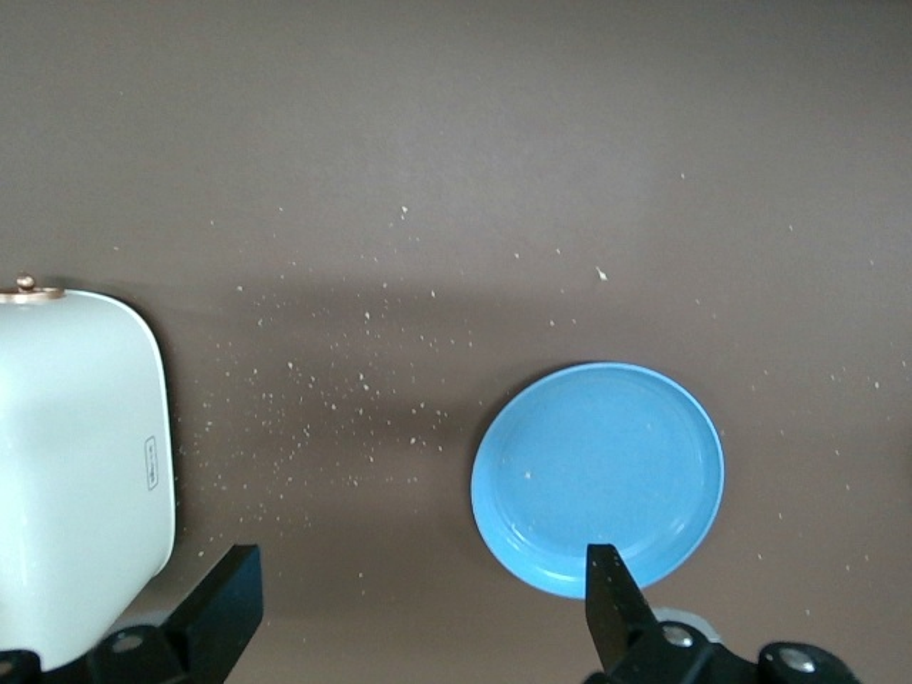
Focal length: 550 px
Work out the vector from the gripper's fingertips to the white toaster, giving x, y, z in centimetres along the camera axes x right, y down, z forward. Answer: (-20.3, 1.2, 14.9)
